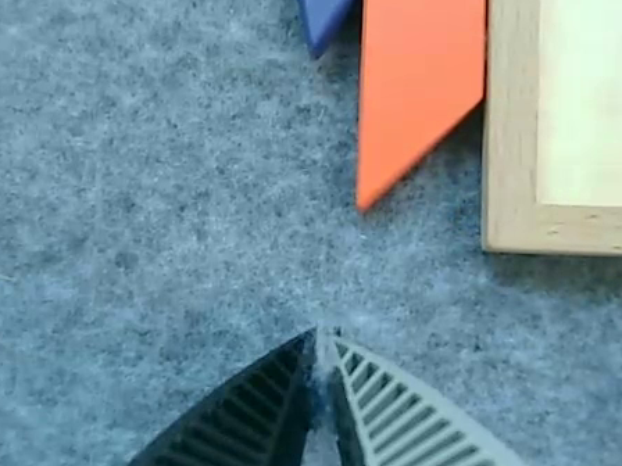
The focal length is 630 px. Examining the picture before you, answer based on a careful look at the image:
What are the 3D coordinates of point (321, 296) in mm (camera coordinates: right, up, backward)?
(2, -13, -131)

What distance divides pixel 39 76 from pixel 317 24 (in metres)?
0.063

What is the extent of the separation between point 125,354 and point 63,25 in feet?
0.240

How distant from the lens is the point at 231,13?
140mm

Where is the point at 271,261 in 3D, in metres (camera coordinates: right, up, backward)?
(-0.008, -0.006, -0.133)

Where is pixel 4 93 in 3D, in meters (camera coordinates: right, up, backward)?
(-0.066, 0.030, -0.144)

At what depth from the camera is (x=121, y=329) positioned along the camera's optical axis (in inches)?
5.35

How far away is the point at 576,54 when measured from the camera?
12.6 cm

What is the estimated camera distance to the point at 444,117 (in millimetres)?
122

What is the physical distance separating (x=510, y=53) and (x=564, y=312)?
0.053 m

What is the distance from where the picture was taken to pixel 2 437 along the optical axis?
0.137 m

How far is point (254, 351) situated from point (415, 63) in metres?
0.067

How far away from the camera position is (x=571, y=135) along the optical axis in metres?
0.125

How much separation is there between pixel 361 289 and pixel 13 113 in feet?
0.279

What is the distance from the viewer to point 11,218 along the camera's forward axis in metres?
0.141

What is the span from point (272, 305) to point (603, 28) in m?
0.089

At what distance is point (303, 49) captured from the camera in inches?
5.38

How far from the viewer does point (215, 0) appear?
0.460 feet
